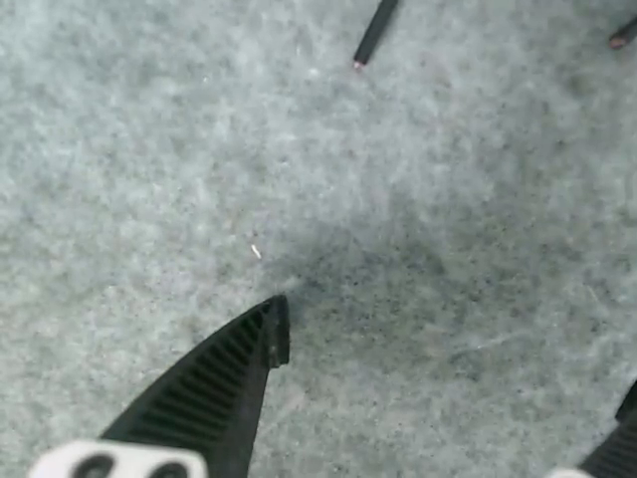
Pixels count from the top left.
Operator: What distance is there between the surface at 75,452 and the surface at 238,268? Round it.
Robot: Just about 6 cm.
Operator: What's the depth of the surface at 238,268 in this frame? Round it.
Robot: Estimated at 12 cm.
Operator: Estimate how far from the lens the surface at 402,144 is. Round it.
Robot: I'd estimate 11 cm.
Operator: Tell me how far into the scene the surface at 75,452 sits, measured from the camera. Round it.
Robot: The surface at 75,452 sits about 7 cm away.
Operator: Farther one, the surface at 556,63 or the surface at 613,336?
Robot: Farther: the surface at 613,336
